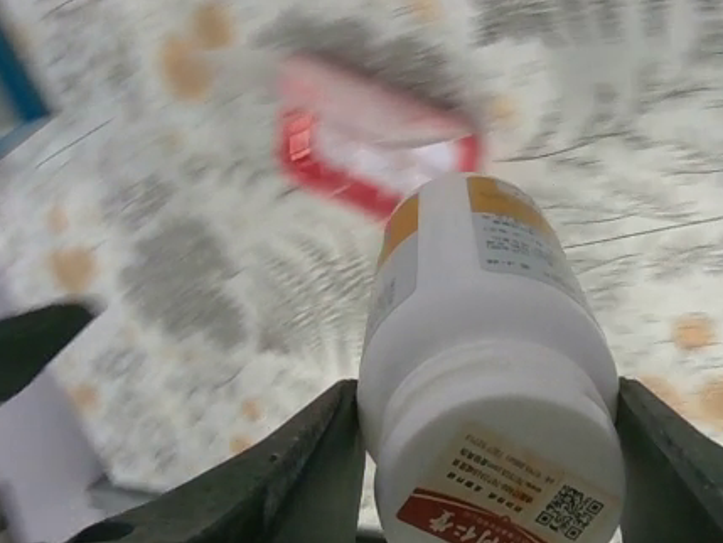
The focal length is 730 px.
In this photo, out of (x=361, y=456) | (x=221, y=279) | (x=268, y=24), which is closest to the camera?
(x=361, y=456)

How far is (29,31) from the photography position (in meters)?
0.537

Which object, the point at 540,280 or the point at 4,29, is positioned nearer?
the point at 540,280

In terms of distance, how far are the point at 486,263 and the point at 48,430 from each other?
2.664ft

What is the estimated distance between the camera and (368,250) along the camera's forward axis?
41.8 cm

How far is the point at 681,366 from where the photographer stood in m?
0.316

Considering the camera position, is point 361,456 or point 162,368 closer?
point 361,456

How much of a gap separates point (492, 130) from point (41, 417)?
68.6 cm

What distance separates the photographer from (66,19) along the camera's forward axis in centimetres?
50.6

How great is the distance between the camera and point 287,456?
0.101 meters

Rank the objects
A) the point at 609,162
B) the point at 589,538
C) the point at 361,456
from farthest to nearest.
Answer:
the point at 609,162 > the point at 361,456 > the point at 589,538

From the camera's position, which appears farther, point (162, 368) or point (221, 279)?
point (162, 368)

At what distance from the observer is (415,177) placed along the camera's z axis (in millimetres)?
368

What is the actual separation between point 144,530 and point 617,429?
8.7cm

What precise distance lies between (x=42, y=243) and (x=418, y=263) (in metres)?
0.586

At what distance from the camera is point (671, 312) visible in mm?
310

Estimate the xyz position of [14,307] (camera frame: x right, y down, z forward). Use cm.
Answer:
(-33.6, 3.7, 78.8)

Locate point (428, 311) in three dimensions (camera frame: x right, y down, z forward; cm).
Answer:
(1.2, 0.7, 12.8)

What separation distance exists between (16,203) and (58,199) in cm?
6.7

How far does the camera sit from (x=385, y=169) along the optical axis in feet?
1.246

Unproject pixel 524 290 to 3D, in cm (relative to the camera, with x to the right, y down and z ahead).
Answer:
(3.0, 0.3, 12.8)

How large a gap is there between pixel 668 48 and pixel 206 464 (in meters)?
0.527

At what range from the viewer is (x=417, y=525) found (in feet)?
0.390
